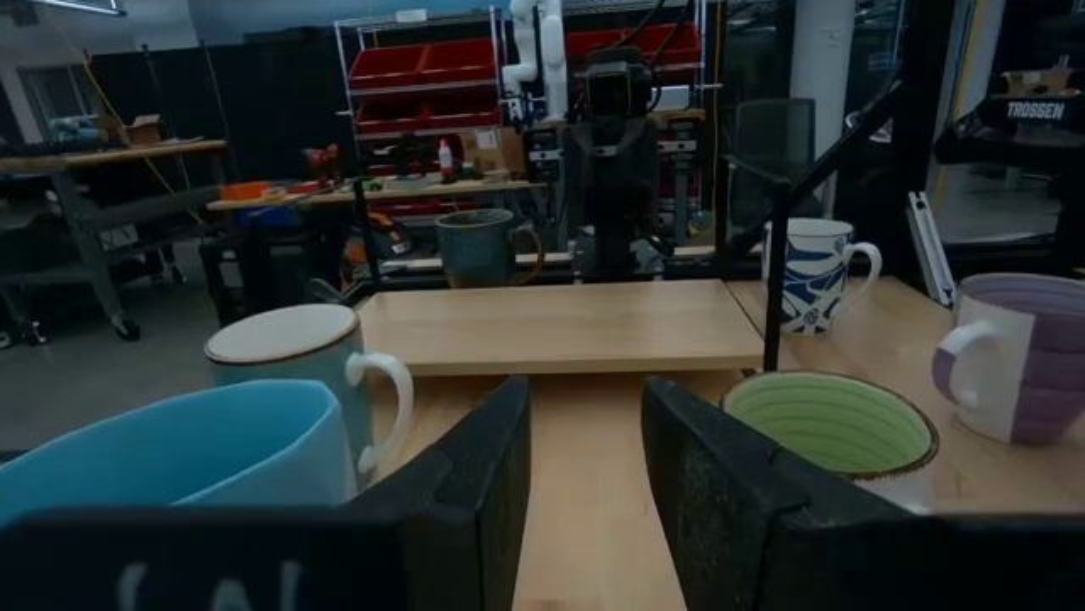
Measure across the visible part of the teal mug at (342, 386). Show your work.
Actual span: about 13.5 cm
Edge pixels: (245, 319), (407, 431)
Apparent span = sqrt((407 - 245)^2 + (431 - 319)^2) = 197 px
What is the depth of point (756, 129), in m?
3.274
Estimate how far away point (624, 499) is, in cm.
35.6
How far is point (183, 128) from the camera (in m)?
4.050
